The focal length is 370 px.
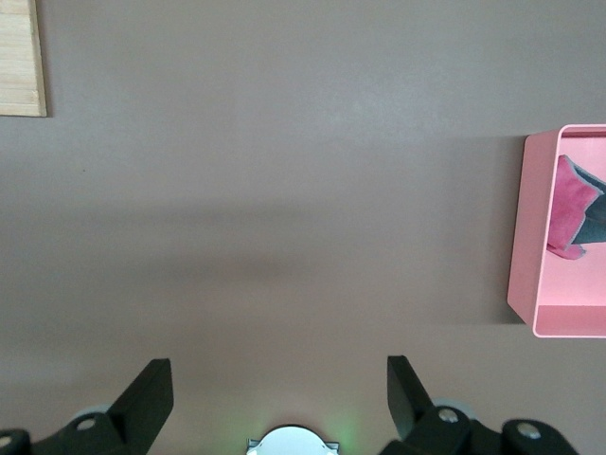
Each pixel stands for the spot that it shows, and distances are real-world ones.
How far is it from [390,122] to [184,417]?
2.259 ft

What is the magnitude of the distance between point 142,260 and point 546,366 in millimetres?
778

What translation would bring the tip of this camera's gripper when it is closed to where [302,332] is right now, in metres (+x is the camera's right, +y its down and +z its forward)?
(0.006, 0.133, 0.522)

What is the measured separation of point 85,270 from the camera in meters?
0.678

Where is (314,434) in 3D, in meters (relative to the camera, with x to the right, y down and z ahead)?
(0.019, 0.410, 0.726)

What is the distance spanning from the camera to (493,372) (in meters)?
0.688

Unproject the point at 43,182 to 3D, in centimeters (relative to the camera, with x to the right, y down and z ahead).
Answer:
(-46.7, -8.3, 64.7)

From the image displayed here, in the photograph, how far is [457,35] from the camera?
0.571 metres

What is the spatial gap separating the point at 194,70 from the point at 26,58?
0.273 m

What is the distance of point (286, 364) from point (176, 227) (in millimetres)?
329

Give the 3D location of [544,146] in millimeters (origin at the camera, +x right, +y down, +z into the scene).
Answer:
(356, -123, 539)

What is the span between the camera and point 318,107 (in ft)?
1.975

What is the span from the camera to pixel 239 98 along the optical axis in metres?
0.604

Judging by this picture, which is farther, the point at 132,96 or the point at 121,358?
the point at 121,358

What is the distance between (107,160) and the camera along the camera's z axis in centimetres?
63.4

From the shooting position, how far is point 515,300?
622 mm

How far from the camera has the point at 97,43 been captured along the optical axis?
0.595m

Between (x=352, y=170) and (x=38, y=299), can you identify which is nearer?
(x=352, y=170)

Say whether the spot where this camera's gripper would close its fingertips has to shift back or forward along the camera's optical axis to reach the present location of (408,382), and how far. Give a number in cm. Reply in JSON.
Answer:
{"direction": "back", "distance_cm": 4.0}

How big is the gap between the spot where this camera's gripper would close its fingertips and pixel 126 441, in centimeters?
6.8

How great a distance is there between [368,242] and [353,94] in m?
0.250

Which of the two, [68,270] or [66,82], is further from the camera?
[68,270]

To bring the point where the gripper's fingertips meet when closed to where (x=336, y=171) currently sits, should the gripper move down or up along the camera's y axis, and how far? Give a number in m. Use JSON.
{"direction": "up", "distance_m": 0.158}

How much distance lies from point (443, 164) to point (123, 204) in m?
0.560

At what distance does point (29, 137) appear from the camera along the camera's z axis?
63.2 centimetres
